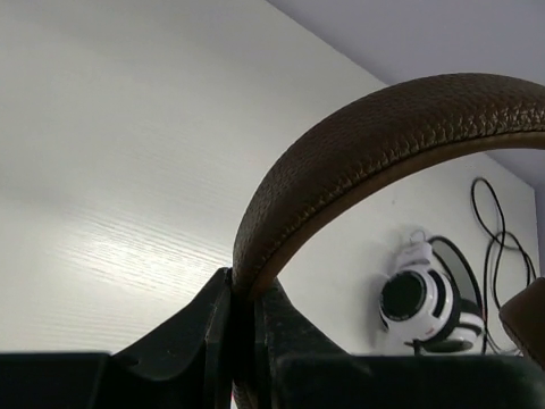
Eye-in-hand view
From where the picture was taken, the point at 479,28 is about 603mm away.
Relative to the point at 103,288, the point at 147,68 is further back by 77mm.
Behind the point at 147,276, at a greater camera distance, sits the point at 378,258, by 200mm.
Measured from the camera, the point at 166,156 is 442mm away.
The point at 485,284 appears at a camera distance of 751mm.
